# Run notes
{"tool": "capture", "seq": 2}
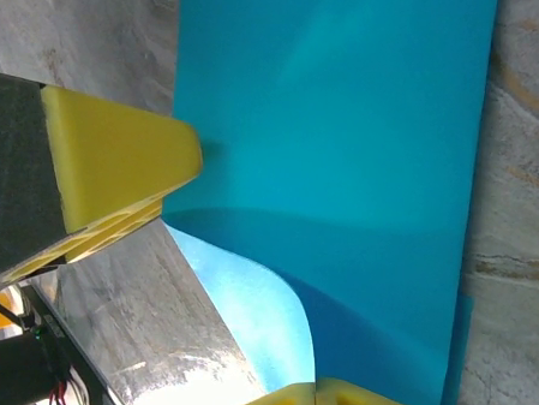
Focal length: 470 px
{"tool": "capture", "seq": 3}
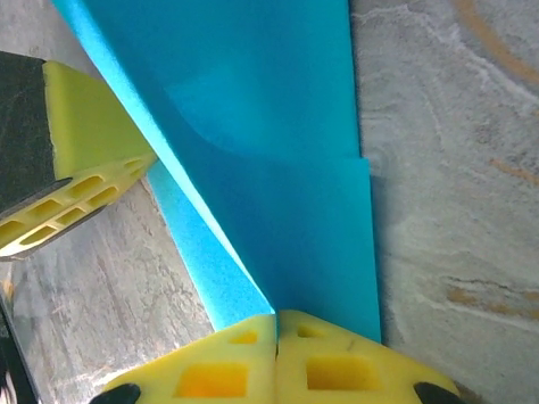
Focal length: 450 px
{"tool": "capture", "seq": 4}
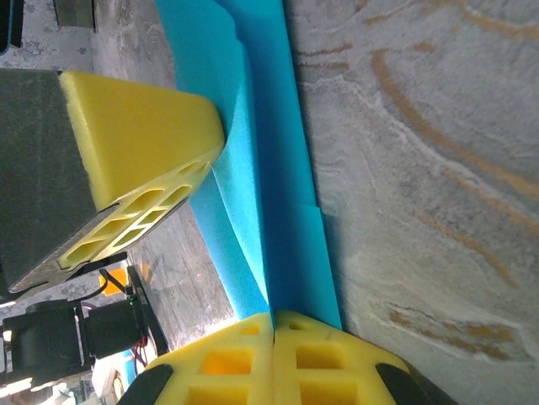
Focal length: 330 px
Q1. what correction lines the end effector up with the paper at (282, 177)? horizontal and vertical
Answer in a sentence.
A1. Adjust 2 mm right and 41 mm up.

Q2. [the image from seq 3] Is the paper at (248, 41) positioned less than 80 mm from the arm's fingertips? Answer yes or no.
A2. Yes.

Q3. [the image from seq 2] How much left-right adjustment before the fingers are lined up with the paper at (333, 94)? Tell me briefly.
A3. For the paper at (333, 94): 5 mm right.

